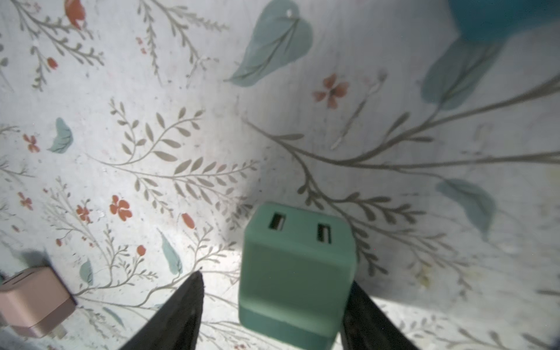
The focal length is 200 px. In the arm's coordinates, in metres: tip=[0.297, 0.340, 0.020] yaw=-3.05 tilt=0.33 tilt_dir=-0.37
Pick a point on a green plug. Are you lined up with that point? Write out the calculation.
Green plug: at (298, 261)
Going straight down, the gripper lands at: (267, 282)
Error right in the image ≈ 0.016 m
Error up in the image ≈ 0.029 m
Image right, in the arm's axes = (cos(yaw), sin(yaw)) = (cos(-3.05), sin(-3.05)) = (-0.996, -0.091)
Image up, in the arm's axes = (-sin(yaw), cos(yaw)) = (0.091, -0.996)
Move = error right * image right + error up * image up = 0.016 * (-0.996, -0.091) + 0.029 * (0.091, -0.996) = (-0.013, -0.030) m
New position = tip + move = (0.297, 0.340) + (-0.013, -0.030) = (0.284, 0.310) m
Length of the move = sqrt((-0.013)^2 + (-0.030)^2) = 0.033 m
Lined up (within 0.02 m)? 0.033 >= 0.02, so no
